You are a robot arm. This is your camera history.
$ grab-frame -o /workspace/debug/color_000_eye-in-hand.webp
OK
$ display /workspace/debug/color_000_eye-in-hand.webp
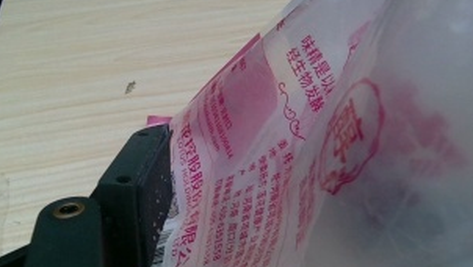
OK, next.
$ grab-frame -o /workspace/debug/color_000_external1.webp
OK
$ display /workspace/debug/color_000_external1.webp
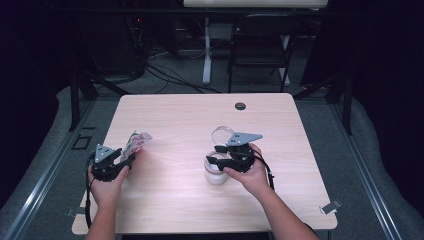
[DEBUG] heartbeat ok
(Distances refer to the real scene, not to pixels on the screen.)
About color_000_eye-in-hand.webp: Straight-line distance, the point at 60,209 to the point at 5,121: 7.7 inches.
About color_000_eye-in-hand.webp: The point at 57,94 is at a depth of 9.6 inches.
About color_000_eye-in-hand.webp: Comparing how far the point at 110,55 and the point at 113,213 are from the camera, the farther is the point at 110,55.
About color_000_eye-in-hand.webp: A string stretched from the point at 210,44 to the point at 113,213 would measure 9.7 inches.
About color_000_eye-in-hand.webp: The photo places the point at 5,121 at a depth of 8.8 inches.
